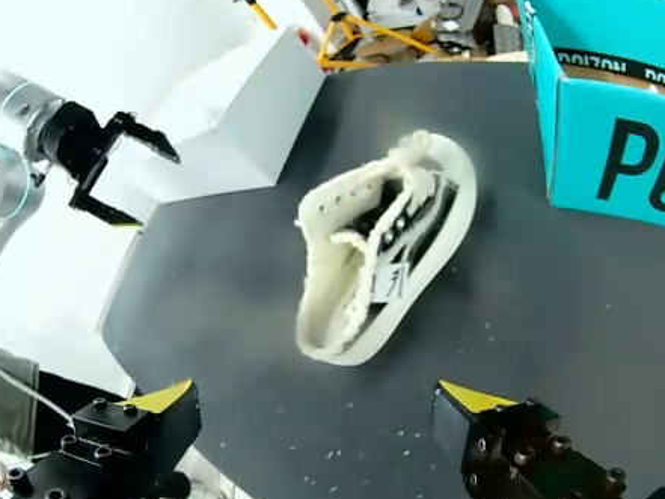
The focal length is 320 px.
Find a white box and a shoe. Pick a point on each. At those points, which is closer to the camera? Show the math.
White box: pixel (257, 109), depth ≈ 42.4 cm
Shoe: pixel (383, 258), depth ≈ 24.8 cm
Comparison: 24.8 < 42.4
Closer: shoe
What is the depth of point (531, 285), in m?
0.242
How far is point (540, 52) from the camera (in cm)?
17.1
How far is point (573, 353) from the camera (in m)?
0.200
